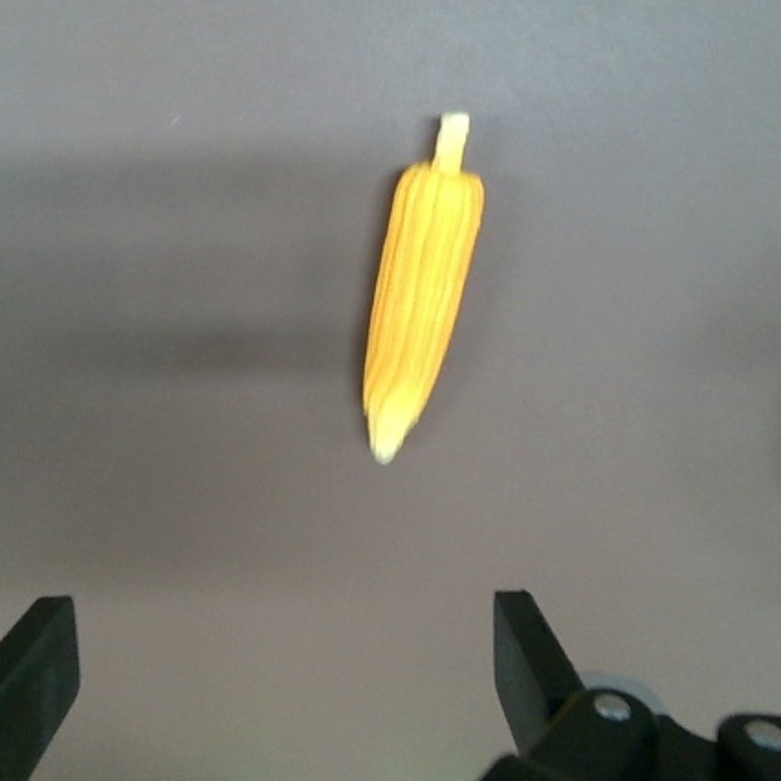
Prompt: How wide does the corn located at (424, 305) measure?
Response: approx. 1.9 in

